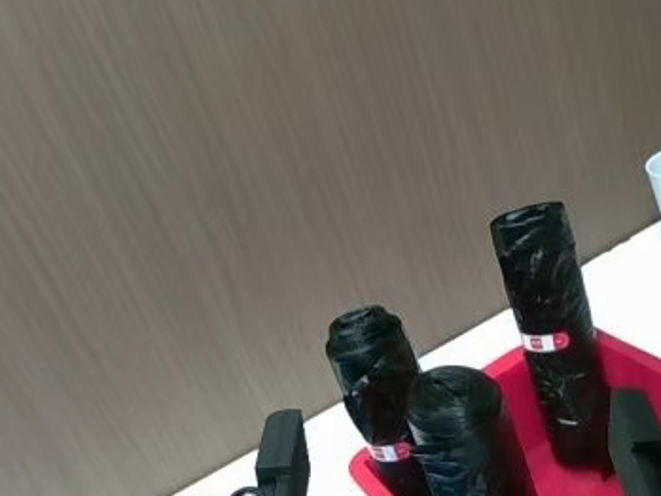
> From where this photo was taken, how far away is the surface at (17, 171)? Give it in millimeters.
~507 millimeters.
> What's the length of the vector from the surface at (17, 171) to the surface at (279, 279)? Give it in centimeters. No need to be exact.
~19 centimeters.
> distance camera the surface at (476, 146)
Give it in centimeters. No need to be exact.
~61 centimeters.
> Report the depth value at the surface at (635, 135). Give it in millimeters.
~665 millimeters.
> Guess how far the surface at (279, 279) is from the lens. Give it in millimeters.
~585 millimeters.
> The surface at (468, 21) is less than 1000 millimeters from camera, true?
Yes.
